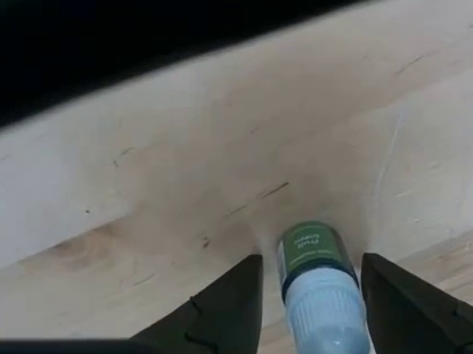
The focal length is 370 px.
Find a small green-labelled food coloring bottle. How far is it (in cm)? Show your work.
Pixel: (316, 297)
Edge pixels: (286, 318), (364, 301)
Apparent size = √((364 - 286)² + (318 - 301)²) = 80 px
Real size ≈ 1.8 cm
Depth = focal length × real size / apparent size = 370 × 1.8 / 80 = 8.3 cm
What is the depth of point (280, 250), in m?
0.104
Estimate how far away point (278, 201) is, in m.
0.107
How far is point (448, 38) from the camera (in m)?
0.090
